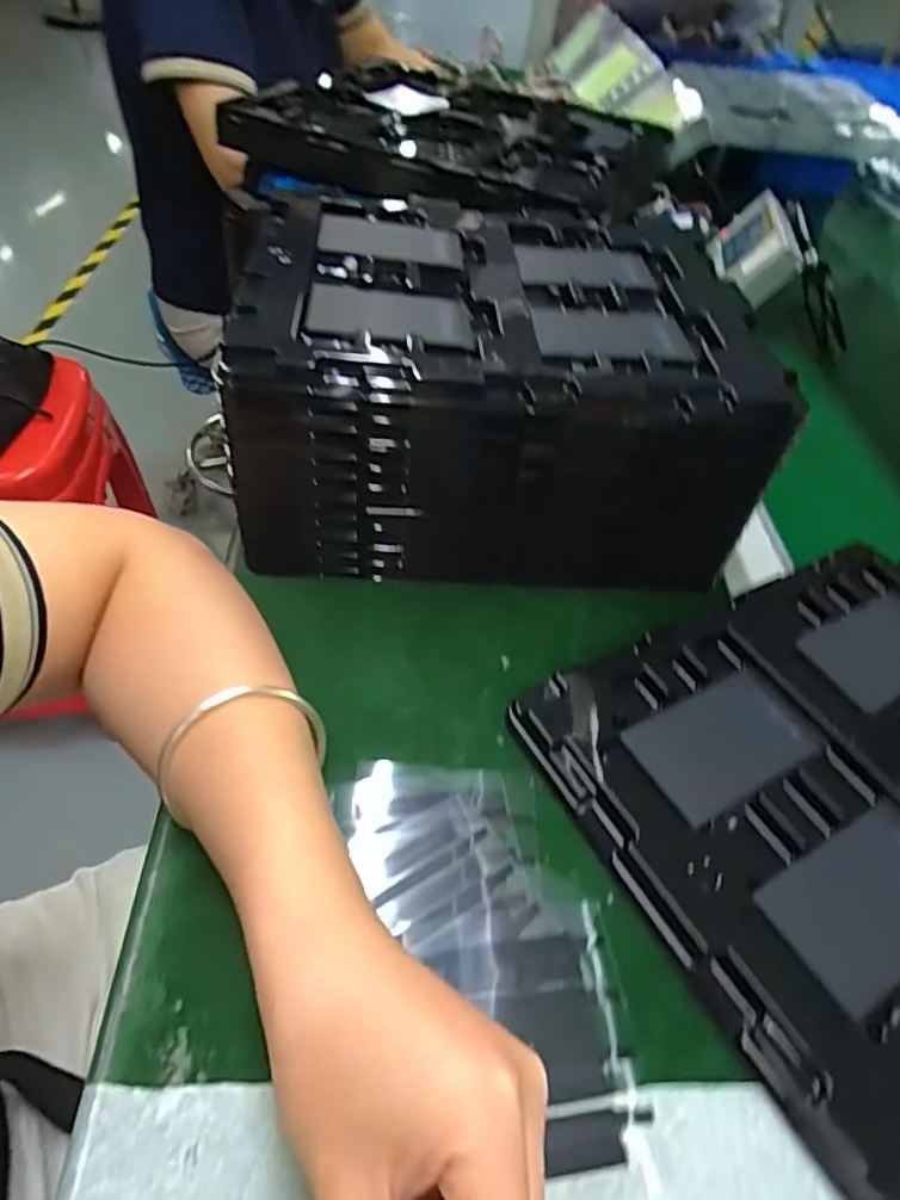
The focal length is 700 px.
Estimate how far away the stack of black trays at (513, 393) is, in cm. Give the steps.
Endpoints: (218, 385), (804, 407)
Physical span ≈ 36.3 cm
Span in pixels = √((804 − 218)² + (407 − 385)²) = 586 px
Depth = focal length × physical span / span in pixels = 700 × 36.3 / 586 = 43.4 cm
